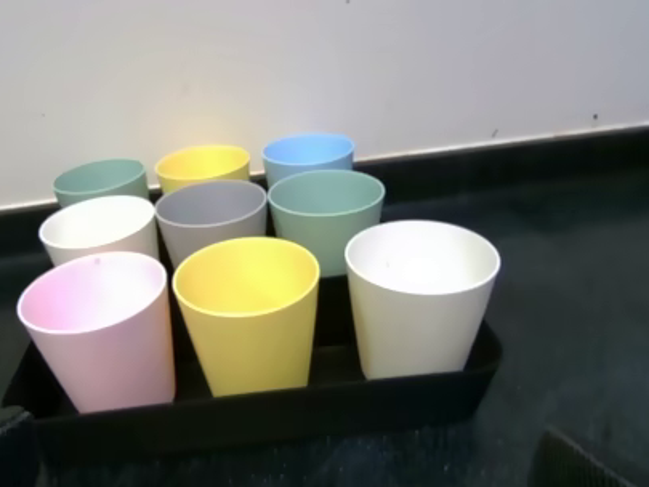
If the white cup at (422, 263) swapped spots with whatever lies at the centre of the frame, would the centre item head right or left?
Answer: right
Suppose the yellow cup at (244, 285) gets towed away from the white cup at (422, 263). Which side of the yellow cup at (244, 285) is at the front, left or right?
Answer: left
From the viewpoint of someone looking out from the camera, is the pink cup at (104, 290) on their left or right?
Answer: left
